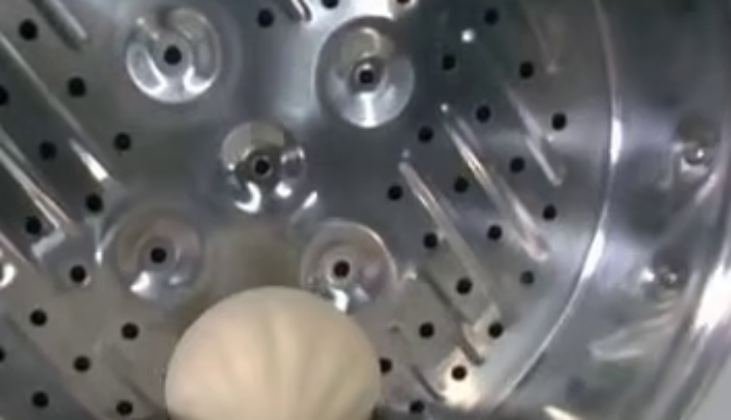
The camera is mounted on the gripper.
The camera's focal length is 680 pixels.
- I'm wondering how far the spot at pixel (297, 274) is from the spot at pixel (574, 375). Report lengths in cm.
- roughly 11.2 centimeters
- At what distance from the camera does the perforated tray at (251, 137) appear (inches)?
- Maybe 10.1 inches.
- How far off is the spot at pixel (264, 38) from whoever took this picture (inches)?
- 10.0 inches from the camera.
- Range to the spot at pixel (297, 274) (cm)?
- About 26.5 centimeters from the camera.
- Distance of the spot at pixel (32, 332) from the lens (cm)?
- About 24.1 centimeters from the camera.
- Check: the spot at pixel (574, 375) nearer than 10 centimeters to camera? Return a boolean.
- false
